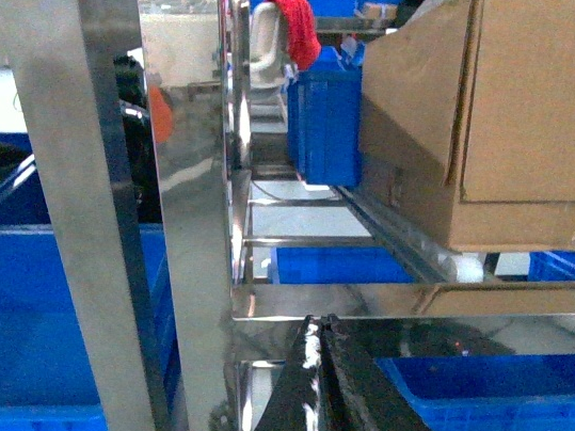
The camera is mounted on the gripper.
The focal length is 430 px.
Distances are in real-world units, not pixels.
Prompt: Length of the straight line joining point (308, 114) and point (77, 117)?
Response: About 19.1 inches.

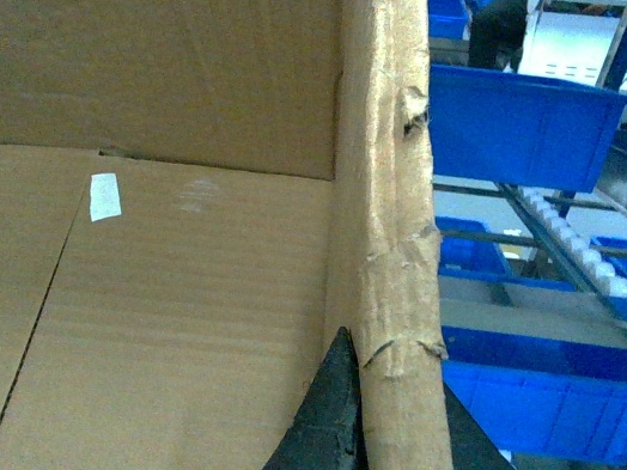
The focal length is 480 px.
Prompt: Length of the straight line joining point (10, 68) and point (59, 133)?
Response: About 2.1 inches.

